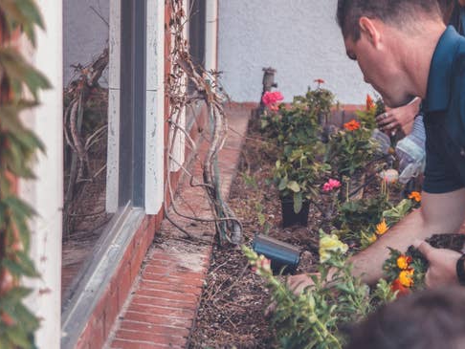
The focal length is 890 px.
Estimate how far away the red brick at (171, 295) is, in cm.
340.0
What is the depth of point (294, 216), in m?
4.691
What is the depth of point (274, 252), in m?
3.043
